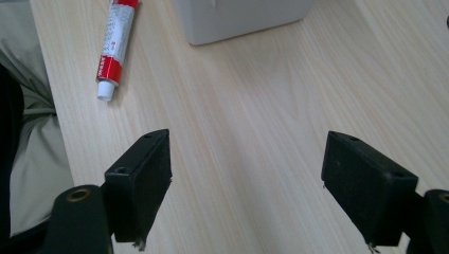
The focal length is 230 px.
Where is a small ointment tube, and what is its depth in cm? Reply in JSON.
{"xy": [111, 43], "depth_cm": 24.3}
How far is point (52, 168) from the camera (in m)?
0.293
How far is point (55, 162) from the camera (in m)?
0.297
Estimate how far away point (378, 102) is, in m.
0.273
